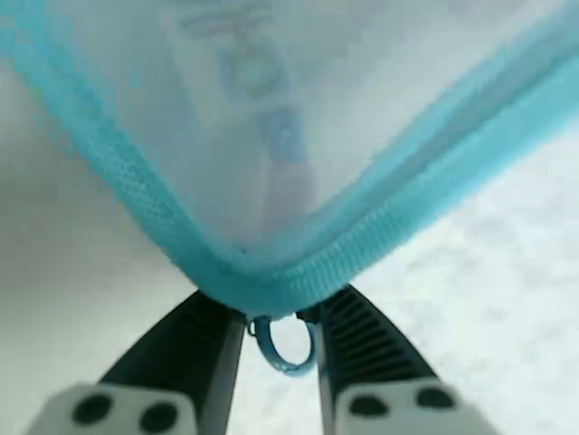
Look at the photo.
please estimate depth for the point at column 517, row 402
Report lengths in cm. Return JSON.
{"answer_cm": 20.2}

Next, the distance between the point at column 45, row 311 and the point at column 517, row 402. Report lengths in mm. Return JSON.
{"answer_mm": 217}

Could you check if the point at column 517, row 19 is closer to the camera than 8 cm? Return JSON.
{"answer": false}

